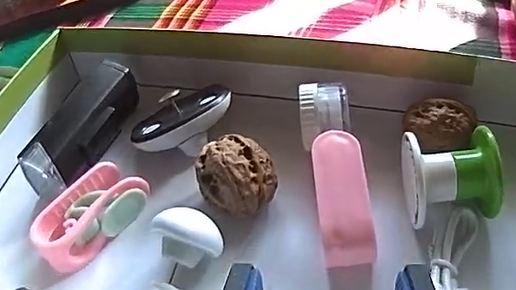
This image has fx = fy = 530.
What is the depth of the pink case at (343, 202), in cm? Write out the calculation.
Actual size ≈ 4.8 cm
Opposite edges: (333, 131), (352, 265)
Size in the image = √((352 − 333)² + (265 − 131)²) = 135 px
Distance from the camera = focal length × actual size ÷ size in the image = 530 × 4.8 ÷ 135 = 18.8 cm
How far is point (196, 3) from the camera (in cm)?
30.7
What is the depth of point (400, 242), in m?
0.187
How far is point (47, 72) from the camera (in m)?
0.236
